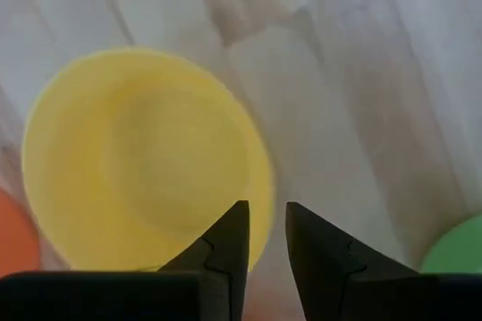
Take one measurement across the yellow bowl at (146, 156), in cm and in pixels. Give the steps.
True span: about 12.2 cm
Opposite edges: (22, 160), (267, 157)
Span in the image = sqrt((267 - 22)^2 + (160 - 157)^2) = 245 px
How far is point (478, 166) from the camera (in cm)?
14.5
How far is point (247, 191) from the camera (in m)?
0.167
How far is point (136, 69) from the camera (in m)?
0.143
